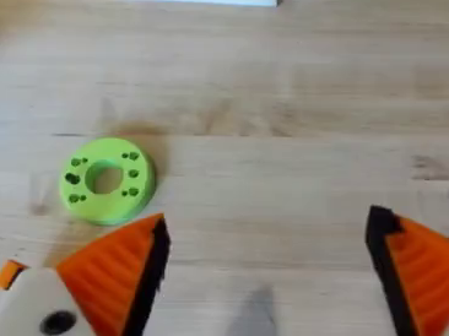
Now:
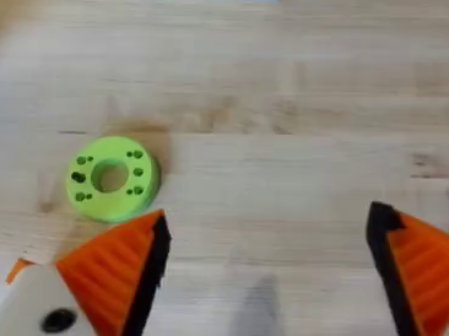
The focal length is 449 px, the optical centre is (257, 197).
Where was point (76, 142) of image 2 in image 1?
[71, 145]
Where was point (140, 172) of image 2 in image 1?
[135, 173]
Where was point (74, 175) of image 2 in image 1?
[68, 177]
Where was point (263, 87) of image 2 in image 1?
[261, 90]
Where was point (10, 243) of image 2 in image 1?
[1, 246]
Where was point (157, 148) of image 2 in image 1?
[153, 150]
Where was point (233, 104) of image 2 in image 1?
[231, 107]
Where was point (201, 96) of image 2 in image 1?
[199, 99]
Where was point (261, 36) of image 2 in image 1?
[259, 40]
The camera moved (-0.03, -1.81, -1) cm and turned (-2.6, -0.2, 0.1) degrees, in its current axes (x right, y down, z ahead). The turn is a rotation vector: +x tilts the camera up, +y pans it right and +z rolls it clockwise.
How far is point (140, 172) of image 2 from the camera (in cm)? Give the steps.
Same point in image 1: (135, 173)
Lens distortion: small
Without the rotation = (135, 173) rotated by (2.6, 0.2, -0.1) degrees = (136, 153)
Disparity in y = 153 - 172 = -19 px
Pixels from centre = 153 - 197 = -44 px
Depth = (focal length * move down - pixels from centre * move ahead) / disparity = (449 * (-1.81) - (-44) * (-1)) / (-19) = (-812.69 - 44) / (-19) = -856.69 / (-19) = 45.1 cm
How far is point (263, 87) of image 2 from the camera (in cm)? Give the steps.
Same point in image 1: (261, 90)
Lens distortion: small
Without the rotation = (261, 90) rotated by (2.6, 0.2, -0.1) degrees = (262, 68)
Disparity in y = 68 - 87 = -19 px
Pixels from centre = 68 - 197 = -129 px
Depth = (focal length * move down - pixels from centre * move ahead) / disparity = (449 * (-1.81) - (-129) * (-1)) / (-19) = (-812.69 - 129) / (-19) = -941.69 / (-19) = 49.6 cm
